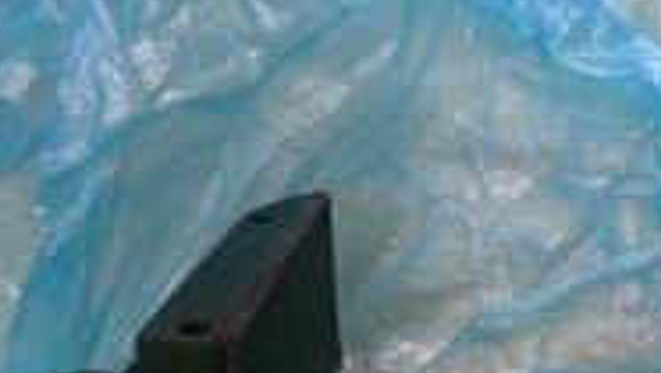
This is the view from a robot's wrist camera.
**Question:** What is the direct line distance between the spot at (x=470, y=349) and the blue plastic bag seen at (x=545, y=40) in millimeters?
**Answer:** Approximately 55 millimeters.

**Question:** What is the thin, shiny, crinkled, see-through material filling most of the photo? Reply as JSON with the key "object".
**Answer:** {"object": "plastic sheet or bag"}

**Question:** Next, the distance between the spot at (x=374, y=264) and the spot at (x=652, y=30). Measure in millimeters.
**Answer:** approx 67 millimeters

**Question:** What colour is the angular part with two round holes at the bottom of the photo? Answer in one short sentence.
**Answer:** The angular part is black.

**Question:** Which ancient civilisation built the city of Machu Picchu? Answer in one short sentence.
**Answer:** Machu Picchu was built by the Inca.

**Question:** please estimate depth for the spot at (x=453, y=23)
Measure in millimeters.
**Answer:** 138 millimeters or so.

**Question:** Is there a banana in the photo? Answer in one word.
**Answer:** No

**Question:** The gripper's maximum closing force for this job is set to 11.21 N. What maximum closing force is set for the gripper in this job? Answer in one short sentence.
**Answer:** The maximum closing force is set to 11.21 N.

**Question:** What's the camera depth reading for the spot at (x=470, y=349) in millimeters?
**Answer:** Depth: 119 millimeters.

